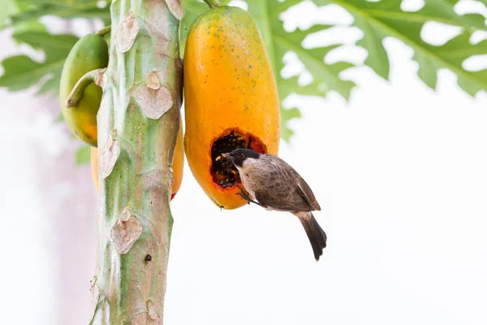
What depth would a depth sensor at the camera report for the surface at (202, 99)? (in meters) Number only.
1.26
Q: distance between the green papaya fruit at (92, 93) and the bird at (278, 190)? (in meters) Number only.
0.34
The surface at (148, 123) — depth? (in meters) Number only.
1.18
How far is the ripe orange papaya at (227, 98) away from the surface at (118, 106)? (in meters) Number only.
0.16
